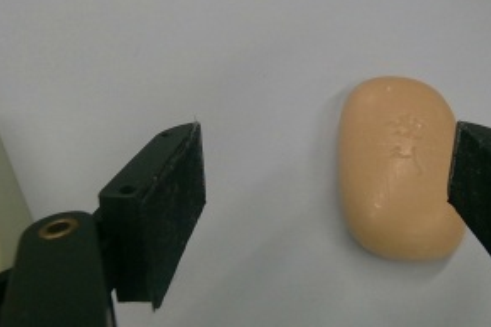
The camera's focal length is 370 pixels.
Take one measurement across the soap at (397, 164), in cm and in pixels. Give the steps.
Actual size ≈ 8.8 cm
Edge pixels: (390, 75), (406, 260)
Size in the image = √((406 − 390)² + (260 − 75)²) = 186 px
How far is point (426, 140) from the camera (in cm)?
16.0
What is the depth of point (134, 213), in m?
0.066
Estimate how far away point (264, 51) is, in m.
0.224
